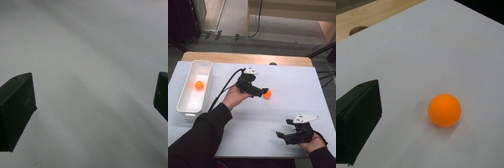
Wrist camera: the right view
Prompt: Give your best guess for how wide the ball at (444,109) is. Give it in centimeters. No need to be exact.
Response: 4 centimeters

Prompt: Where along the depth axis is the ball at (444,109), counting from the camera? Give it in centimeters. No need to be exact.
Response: 17 centimeters

